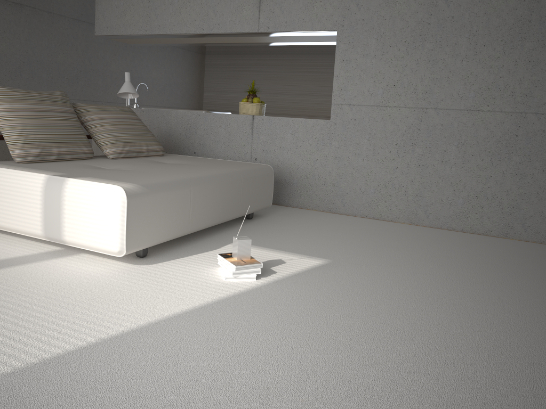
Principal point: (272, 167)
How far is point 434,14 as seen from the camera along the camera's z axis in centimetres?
460

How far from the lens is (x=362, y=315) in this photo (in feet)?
8.00

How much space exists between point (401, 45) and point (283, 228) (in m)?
2.20

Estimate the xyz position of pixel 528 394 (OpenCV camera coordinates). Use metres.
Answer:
(0.97, 0.87, 1.80)

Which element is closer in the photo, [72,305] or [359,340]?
[359,340]

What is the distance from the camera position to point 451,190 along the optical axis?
464 cm

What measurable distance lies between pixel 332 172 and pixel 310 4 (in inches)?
72.7

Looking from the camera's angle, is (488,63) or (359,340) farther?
(488,63)

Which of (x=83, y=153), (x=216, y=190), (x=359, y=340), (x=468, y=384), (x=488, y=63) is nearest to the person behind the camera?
(x=468, y=384)

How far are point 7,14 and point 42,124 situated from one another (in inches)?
132

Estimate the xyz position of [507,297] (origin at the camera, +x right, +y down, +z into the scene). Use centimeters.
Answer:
(142, 79, 285)

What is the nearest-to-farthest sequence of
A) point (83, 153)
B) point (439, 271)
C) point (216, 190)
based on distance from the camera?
point (439, 271) < point (216, 190) < point (83, 153)

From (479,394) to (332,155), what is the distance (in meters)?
3.50

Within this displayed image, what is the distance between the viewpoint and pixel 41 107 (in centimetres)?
389

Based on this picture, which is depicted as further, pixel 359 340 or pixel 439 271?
pixel 439 271

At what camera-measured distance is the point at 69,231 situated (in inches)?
119

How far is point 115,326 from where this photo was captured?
2.14m

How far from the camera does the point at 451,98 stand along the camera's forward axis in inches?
181

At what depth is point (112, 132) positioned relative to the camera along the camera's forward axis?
444cm

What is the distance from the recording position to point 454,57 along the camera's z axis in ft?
14.9

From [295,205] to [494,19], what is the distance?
108 inches

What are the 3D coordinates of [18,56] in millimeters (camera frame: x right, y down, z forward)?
(-3466, -1501, 6416)

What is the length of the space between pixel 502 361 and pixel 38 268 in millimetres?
2545
